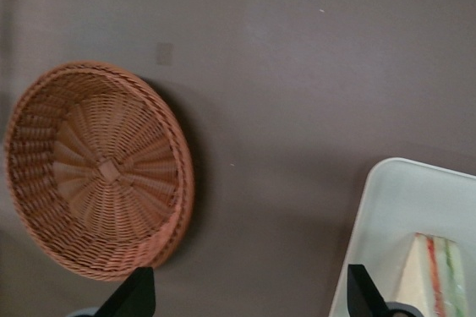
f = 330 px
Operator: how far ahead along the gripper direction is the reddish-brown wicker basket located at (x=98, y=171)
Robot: 31.5cm
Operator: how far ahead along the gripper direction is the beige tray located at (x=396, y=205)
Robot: 22.1cm
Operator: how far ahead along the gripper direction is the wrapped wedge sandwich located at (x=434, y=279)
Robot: 17.1cm
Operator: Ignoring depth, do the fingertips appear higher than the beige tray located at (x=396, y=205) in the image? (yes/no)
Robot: no
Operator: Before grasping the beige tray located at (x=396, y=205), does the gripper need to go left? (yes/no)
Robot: no
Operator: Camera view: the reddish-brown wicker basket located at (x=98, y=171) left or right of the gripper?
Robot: left
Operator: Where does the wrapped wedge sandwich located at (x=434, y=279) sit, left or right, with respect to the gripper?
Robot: right
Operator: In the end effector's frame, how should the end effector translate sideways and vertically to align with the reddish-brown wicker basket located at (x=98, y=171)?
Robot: left 24.1cm, then down 3.0cm
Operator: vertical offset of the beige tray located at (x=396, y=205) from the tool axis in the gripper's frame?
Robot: down 5.1cm
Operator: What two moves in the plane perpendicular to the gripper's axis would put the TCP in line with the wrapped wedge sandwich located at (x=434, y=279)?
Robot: right 18.9cm, then down 11.8cm
